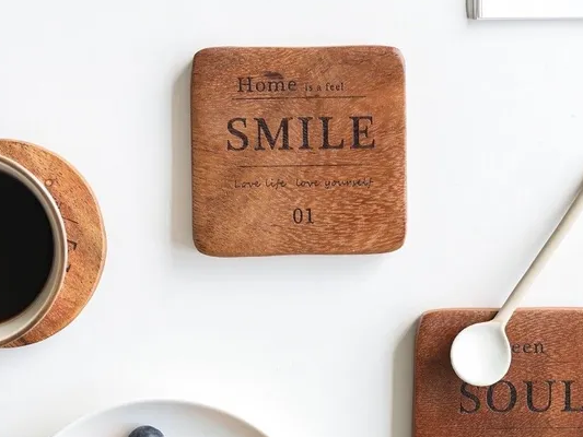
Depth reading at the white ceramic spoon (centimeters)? Its depth is about 56.6 centimeters.
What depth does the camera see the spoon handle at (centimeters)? About 56.4 centimeters from the camera.
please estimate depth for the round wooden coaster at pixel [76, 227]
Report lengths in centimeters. It's roughly 55.8 centimeters from the lens.
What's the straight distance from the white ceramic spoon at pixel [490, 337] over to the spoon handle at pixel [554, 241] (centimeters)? It comes to 5.0 centimeters.
